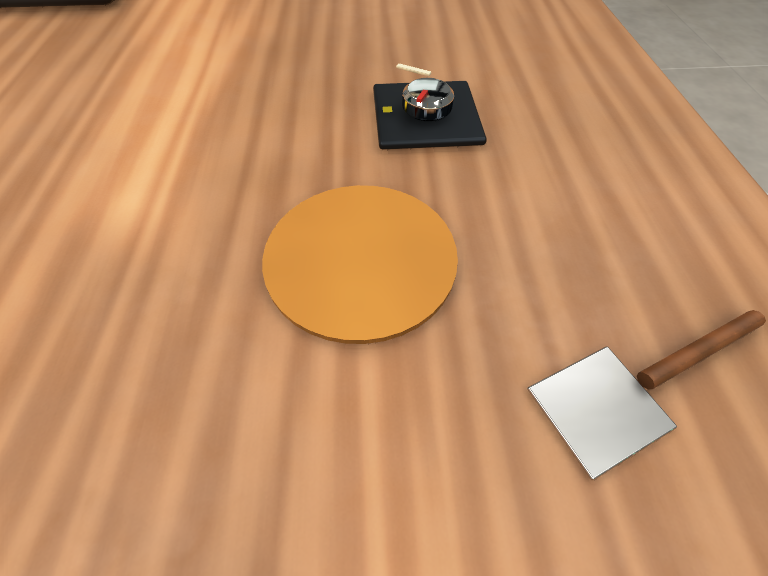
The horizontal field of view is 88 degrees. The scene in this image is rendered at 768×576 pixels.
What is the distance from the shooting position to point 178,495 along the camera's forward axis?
29.5 centimetres

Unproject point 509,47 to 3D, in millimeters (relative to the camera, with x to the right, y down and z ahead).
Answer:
(208, -399, 661)

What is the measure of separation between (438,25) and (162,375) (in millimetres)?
708

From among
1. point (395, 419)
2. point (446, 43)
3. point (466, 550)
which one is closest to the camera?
point (466, 550)

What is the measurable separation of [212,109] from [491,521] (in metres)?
0.59

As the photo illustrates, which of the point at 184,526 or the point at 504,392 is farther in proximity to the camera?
the point at 504,392

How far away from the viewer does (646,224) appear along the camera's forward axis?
445 mm

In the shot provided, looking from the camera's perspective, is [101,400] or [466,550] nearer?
[466,550]

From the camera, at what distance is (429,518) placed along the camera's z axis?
0.29 m

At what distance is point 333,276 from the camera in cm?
39.5

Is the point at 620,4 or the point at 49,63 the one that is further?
the point at 620,4

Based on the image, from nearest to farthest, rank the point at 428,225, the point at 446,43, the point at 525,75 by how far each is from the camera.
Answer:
1. the point at 428,225
2. the point at 525,75
3. the point at 446,43

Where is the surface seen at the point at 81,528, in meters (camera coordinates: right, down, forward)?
(-0.215, 0.171, 0.283)

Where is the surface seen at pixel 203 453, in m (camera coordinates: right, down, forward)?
(-0.141, 0.129, 0.311)

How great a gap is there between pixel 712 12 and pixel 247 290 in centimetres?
331.7

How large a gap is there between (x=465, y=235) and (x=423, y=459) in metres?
0.23

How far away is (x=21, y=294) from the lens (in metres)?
0.39

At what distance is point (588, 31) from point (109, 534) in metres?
0.92

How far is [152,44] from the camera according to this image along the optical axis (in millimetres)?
663

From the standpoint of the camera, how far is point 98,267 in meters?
0.41

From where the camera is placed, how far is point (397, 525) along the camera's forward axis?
0.28 metres

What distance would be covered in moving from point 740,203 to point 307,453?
54.7 centimetres

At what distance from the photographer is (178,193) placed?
1.540 feet
